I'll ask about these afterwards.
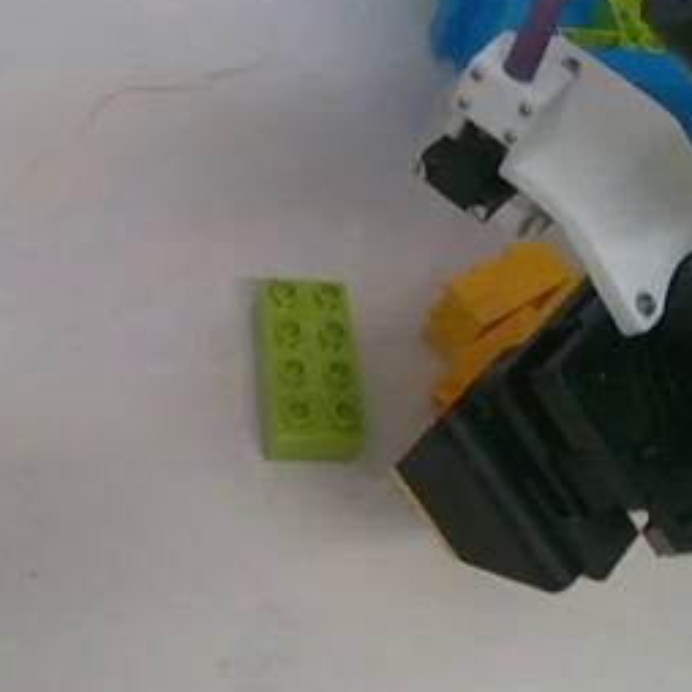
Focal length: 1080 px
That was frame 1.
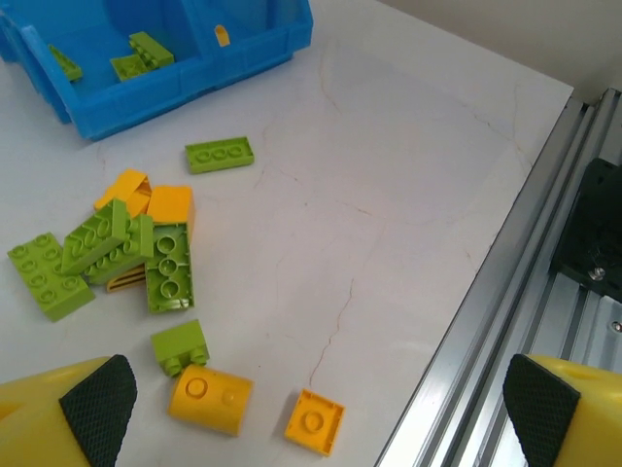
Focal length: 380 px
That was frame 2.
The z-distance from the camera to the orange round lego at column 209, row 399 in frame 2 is 23.2 centimetres.
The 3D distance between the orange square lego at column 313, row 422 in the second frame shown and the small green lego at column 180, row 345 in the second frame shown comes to 10.0 centimetres.
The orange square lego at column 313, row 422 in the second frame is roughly 3.2 centimetres across.
